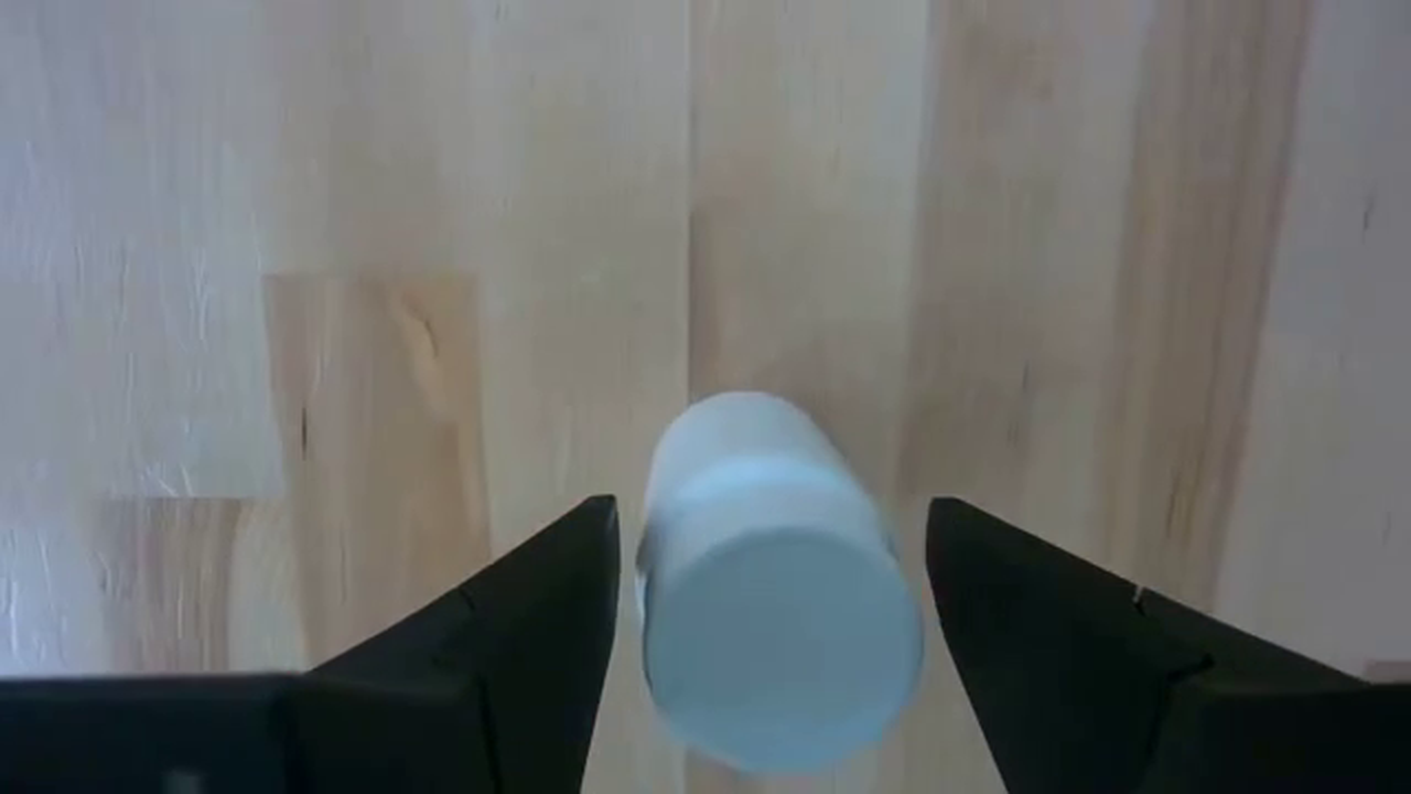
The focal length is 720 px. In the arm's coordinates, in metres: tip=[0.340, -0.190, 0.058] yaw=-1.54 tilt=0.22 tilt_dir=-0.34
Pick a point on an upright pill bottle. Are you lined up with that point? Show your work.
Upright pill bottle: pixel (777, 578)
Going straight down, the gripper lands at: (778, 528)
Offset right in the picture ≈ -0.003 m
Offset up in the picture ≈ 0.000 m
Picture right, in the arm's axes = (cos(yaw), sin(yaw)) = (cos(-1.54), sin(-1.54)) = (0.031, -1.000)
Picture up, in the arm's axes = (-sin(yaw), cos(yaw)) = (1.000, 0.031)
Move = offset right × picture right + offset up × picture up = -0.003 × (0.031, -1.000) + 0.000 × (1.000, 0.031) = (0.000, 0.003) m
Target = tip + move = (0.340, -0.190) + (0.000, 0.003) = (0.340, -0.187) m
Length of the move = √(0.000² + 0.003²) = 0.003 m
Lined up (within 0.02 m)? 0.003 < 0.02, so yes
